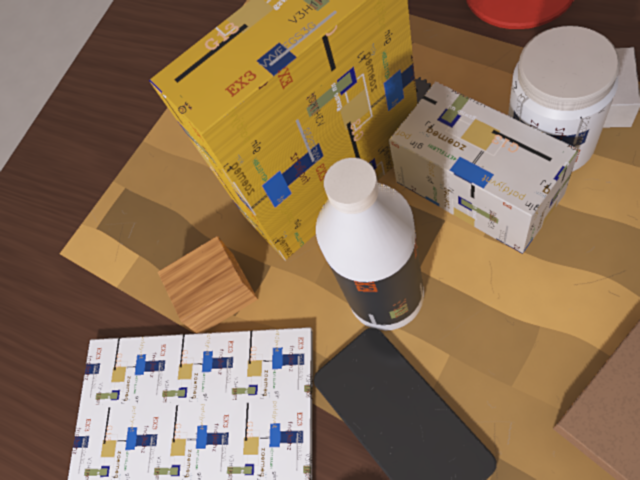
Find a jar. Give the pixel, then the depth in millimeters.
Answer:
(566, 86), 450 millimeters

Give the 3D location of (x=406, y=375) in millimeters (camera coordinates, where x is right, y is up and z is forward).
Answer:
(68, -107, 489)

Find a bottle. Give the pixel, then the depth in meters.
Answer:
(370,245), 0.380 meters

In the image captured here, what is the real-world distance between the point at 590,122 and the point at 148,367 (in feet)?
1.35

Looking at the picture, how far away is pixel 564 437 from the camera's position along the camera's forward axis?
45.3cm

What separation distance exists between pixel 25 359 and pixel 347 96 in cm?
38.4

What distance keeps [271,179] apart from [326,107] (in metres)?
0.07

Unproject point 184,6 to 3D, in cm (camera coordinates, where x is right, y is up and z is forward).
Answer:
(-15.8, 27.2, 72.1)

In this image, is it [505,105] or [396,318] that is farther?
[505,105]

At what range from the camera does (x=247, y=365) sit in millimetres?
517

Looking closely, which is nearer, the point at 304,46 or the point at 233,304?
the point at 304,46

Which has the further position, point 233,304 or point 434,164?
point 233,304

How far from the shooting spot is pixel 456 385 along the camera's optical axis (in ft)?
1.59

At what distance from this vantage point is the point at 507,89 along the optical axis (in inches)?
23.11

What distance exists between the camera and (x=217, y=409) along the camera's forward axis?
1.662ft

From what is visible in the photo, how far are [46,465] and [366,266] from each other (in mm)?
344

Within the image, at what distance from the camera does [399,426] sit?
0.47 metres

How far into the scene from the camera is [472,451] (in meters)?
0.46

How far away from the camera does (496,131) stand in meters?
0.49
